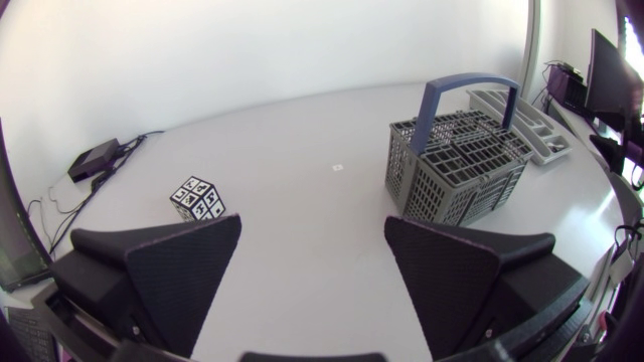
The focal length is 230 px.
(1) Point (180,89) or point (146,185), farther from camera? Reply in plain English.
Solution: Depth comparison of point (180,89) and point (146,185): the farther is point (180,89).
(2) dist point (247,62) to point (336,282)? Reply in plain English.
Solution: A straight line from point (247,62) to point (336,282) would be 62.9 centimeters long.
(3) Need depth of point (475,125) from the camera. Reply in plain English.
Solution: The estimated depth of point (475,125) from the camera is 30.0 centimeters.
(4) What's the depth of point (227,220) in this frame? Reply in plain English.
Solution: Seen from the camera, point (227,220) lies at a depth of 8.9 centimeters.
